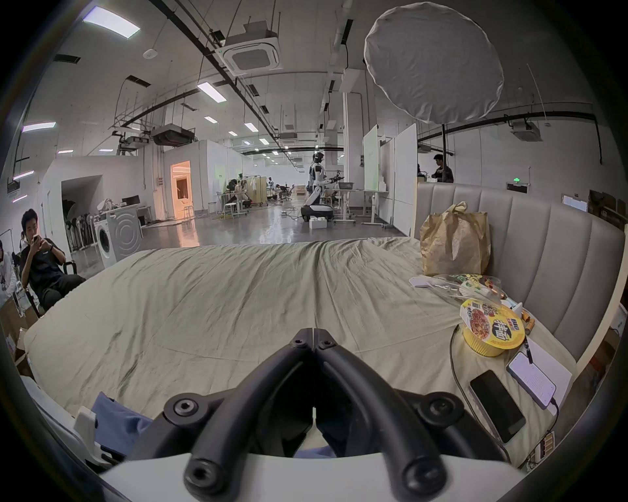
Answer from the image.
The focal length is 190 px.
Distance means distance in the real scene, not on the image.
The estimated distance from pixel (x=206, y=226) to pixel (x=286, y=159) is 4.26 m.
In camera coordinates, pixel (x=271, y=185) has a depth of 6.74 m.
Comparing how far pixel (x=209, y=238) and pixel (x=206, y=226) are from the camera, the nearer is pixel (x=209, y=238).
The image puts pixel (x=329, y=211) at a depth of 3.93 m.
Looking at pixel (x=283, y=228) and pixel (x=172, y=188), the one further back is pixel (x=172, y=188).
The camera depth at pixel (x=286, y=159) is 6.79 m.
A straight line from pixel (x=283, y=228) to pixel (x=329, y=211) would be 1.07 m long.
